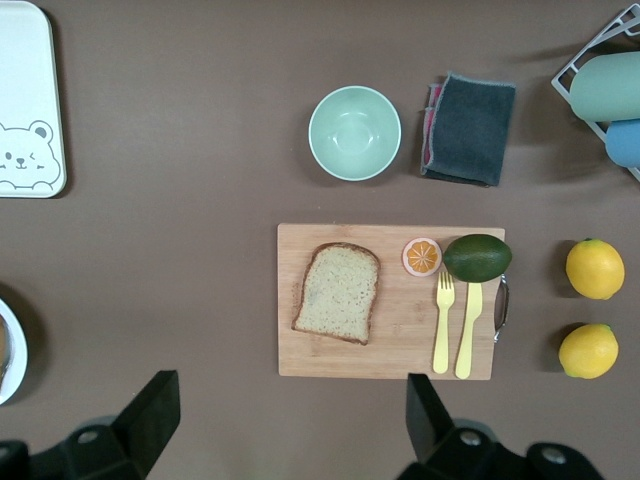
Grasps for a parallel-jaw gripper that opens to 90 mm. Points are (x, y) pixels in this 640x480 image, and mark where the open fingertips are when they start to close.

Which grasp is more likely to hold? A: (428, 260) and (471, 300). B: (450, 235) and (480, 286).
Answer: B

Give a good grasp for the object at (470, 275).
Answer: [[459, 285], [499, 234]]

